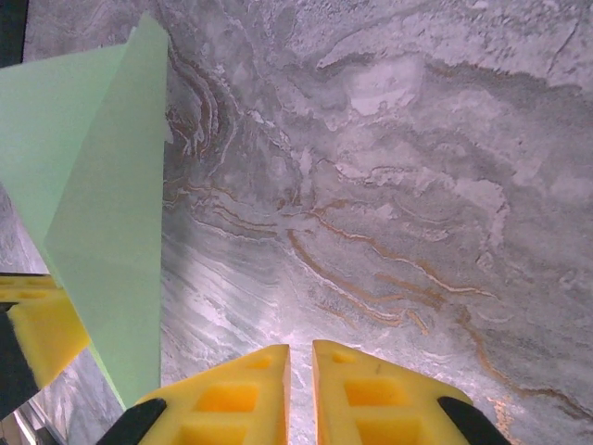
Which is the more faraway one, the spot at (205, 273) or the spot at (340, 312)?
It would be the spot at (205, 273).
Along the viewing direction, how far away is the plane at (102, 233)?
Depth: 14.9 centimetres.
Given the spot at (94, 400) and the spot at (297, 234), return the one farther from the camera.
The spot at (94, 400) is the more distant one.
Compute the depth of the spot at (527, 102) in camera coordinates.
About 8.5 centimetres.
